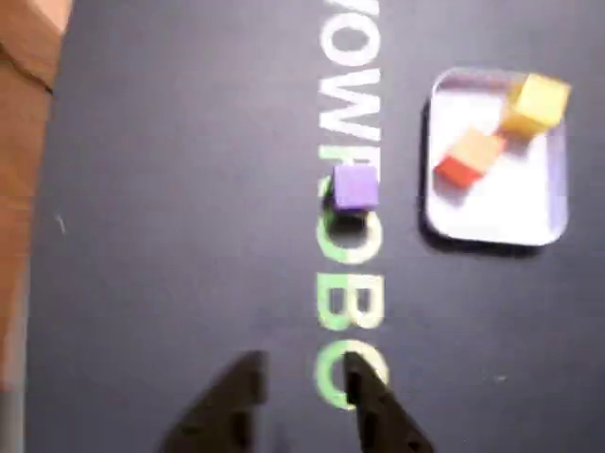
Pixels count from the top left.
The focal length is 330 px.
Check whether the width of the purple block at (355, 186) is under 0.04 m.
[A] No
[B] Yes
B
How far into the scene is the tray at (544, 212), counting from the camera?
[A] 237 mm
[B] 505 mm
A
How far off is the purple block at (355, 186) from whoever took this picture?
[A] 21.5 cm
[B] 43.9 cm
A
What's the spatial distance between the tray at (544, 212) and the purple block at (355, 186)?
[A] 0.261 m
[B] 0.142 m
B
